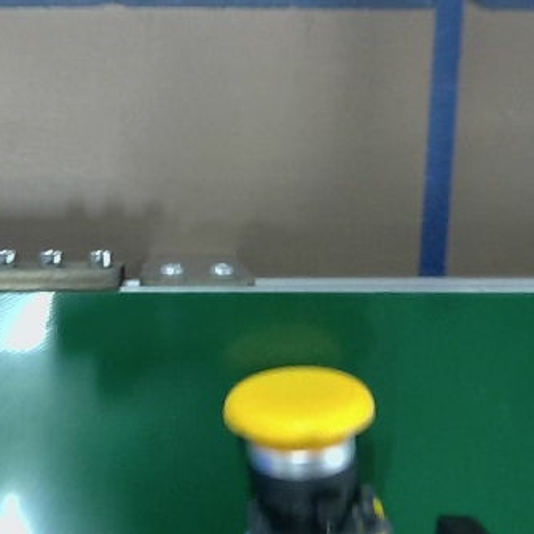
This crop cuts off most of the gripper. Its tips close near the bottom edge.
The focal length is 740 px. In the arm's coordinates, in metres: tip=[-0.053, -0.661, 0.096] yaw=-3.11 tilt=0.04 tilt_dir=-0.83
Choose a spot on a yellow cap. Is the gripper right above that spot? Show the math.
Yellow cap: at (287, 407)
Going straight down, the gripper lands at: (207, 440)
Error right in the picture ≈ 0.022 m
Error up in the picture ≈ 0.013 m
Picture right, in the arm's axes = (cos(yaw), sin(yaw)) = (cos(-3.11), sin(-3.11)) = (-1.000, -0.032)
Picture up, in the arm's axes = (-sin(yaw), cos(yaw)) = (0.032, -1.000)
Move = error right × picture right + error up × picture up = 0.022 × (-1.000, -0.032) + 0.013 × (0.032, -1.000) = (-0.022, -0.014) m
Goal = tip + move = (-0.053, -0.661) + (-0.022, -0.014) = (-0.075, -0.675) m
Distance to move = √((-0.022)² + (-0.014)²) = 0.026 m
Lined up (within 0.02 m)? 0.026 ≥ 0.02, so no
